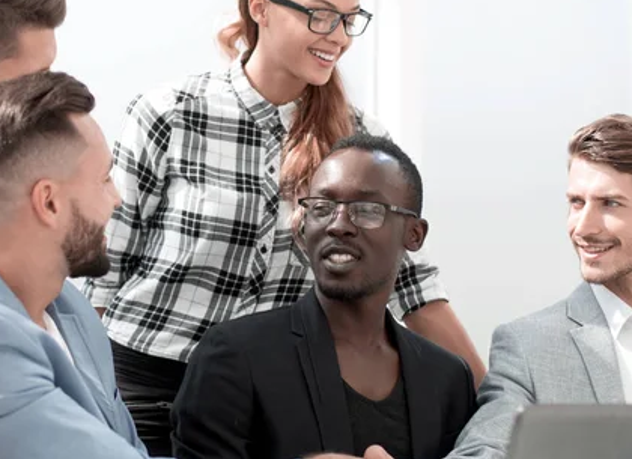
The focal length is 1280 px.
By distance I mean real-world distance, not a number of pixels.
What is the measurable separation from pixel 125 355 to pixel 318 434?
1.76ft

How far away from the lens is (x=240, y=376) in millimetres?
2061

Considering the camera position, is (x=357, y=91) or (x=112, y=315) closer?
(x=112, y=315)

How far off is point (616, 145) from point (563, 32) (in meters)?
1.76

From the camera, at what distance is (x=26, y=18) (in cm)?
218

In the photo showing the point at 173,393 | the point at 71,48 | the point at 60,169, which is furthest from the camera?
the point at 71,48

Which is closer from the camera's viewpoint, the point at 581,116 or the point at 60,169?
the point at 60,169

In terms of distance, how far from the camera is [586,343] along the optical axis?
7.83ft

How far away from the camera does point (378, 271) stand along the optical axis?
7.28ft

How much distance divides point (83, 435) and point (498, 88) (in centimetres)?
282

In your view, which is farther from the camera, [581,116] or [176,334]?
[581,116]

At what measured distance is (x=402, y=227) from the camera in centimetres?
226

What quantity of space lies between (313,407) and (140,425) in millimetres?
440

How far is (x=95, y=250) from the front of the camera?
174 cm

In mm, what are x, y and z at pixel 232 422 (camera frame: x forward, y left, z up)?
(2038, 133, -308)

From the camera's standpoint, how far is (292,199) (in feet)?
8.09

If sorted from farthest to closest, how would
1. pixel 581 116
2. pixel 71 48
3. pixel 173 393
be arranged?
pixel 581 116 → pixel 71 48 → pixel 173 393

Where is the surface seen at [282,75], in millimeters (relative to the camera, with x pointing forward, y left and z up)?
(2528, 67, 302)

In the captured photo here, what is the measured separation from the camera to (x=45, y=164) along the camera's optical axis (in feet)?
5.57

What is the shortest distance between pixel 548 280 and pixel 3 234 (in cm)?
281

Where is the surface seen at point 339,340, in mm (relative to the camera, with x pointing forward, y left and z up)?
(2193, -40, -191)

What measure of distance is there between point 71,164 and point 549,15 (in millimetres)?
2751

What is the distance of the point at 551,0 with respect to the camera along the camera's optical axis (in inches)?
164
